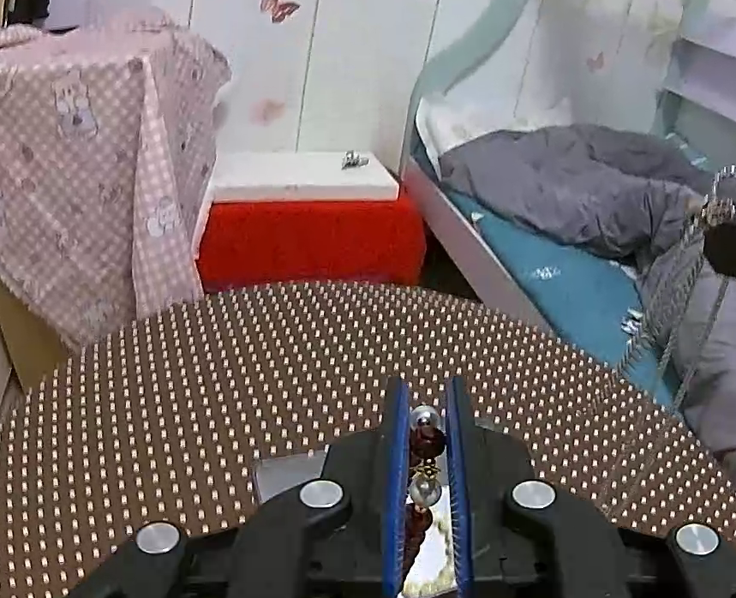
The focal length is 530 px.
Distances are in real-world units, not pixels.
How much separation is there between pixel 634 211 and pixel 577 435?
0.953 m

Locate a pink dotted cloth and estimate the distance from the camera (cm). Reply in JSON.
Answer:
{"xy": [80, 161], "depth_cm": 86.7}

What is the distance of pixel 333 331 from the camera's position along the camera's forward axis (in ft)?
1.519

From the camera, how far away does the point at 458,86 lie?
1.712 metres

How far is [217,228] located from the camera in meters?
1.433

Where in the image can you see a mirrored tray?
(285, 475)

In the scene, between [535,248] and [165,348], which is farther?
[535,248]

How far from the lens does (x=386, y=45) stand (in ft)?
5.204

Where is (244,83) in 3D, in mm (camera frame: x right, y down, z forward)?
(-402, -670, 1549)

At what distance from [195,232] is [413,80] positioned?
2.917ft

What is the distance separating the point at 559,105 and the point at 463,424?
2.023 metres

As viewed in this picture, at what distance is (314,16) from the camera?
1476 millimetres

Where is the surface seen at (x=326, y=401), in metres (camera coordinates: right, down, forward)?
(-0.032, 0.077, 0.394)

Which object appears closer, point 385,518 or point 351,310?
point 385,518

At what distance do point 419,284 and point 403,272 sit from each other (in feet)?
0.378

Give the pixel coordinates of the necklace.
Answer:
[689,281]

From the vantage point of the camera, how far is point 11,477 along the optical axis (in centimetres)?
28.4

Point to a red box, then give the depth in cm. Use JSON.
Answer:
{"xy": [307, 247], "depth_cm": 154.5}

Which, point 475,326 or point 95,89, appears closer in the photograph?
point 475,326

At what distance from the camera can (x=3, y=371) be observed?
1.065 metres

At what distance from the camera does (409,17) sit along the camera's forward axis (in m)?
1.545
